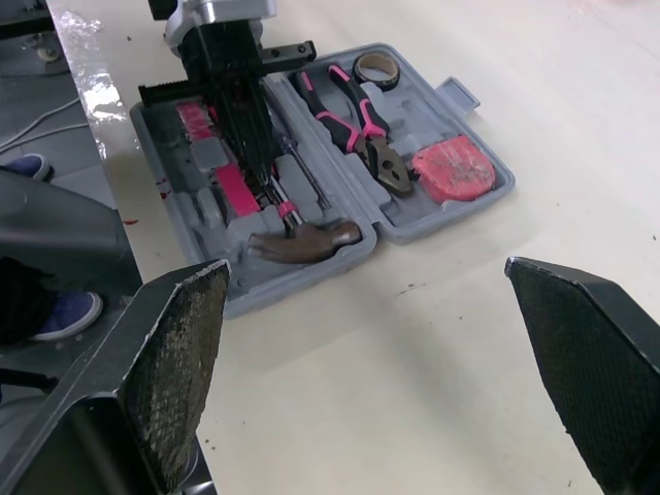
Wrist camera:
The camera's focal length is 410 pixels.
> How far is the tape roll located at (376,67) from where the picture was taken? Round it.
The tape roll located at (376,67) appears at a camera distance of 37 centimeters.
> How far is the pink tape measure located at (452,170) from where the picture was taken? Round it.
The pink tape measure located at (452,170) appears at a camera distance of 31 centimeters.
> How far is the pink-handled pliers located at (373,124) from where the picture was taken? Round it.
The pink-handled pliers located at (373,124) appears at a camera distance of 32 centimeters.
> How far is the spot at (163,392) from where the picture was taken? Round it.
The spot at (163,392) appears at a camera distance of 6 centimeters.
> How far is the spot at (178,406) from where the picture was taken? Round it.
The spot at (178,406) appears at a camera distance of 7 centimeters.
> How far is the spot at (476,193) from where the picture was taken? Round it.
The spot at (476,193) appears at a camera distance of 30 centimeters.
